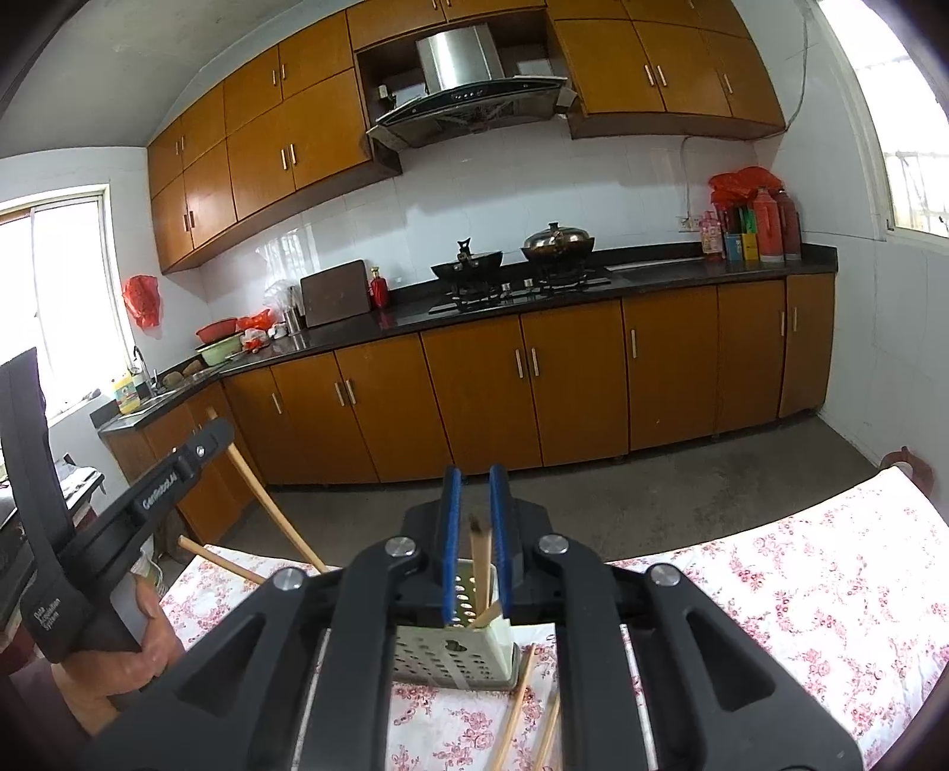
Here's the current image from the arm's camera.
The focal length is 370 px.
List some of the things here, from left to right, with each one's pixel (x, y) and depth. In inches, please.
- red plastic bag: [265, 319]; 74.3 in
- brown cutting board: [339, 292]; 71.1 in
- red bottle: [378, 288]; 69.3 in
- white plastic basket: [459, 656]; 8.5 in
- silver range hood: [468, 89]; 41.0 in
- black gas stove: [473, 296]; 57.2 in
- black wok: [483, 267]; 54.2 in
- red plastic bag: [738, 187]; 47.4 in

